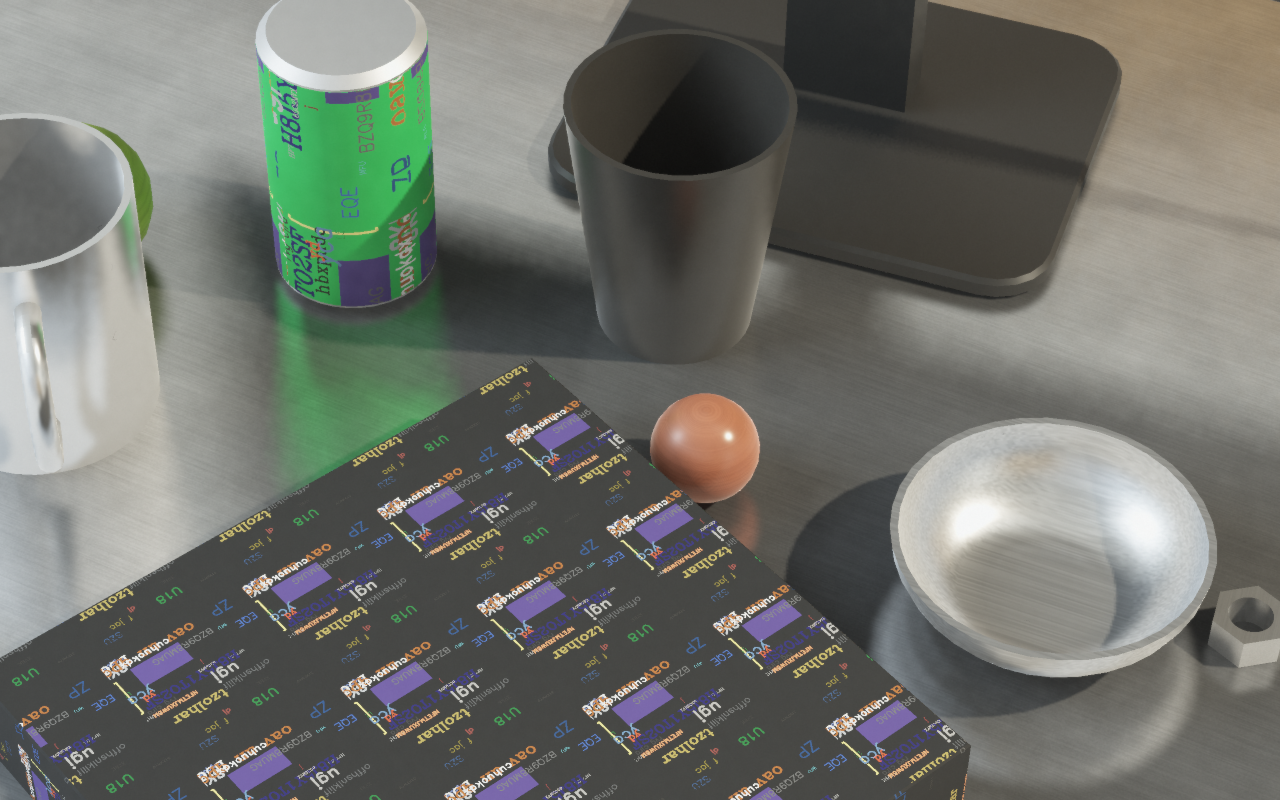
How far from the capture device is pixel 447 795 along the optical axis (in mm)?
1052

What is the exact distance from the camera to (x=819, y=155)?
1.332 meters

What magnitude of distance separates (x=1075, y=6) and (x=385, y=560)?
47.4cm

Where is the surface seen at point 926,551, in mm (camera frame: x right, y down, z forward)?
(107, 56, 1171)

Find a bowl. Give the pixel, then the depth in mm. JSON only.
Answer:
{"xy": [1052, 546], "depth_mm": 1186}

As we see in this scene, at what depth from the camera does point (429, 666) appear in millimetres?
1091

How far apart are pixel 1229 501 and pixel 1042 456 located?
0.077 m

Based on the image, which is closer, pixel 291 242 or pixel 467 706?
pixel 467 706

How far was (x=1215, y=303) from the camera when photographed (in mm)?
1286

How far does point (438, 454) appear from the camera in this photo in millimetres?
1162

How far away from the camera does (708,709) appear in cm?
107.9

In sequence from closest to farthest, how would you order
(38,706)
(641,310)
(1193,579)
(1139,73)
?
(38,706) < (1193,579) < (641,310) < (1139,73)

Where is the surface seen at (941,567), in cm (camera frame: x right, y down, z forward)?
(11.2, 6.2, 117.2)

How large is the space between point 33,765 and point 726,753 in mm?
238

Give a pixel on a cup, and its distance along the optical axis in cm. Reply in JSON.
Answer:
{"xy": [677, 228], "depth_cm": 119.1}

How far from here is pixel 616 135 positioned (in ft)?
4.095

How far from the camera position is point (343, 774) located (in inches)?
41.64

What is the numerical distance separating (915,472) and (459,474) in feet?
0.554
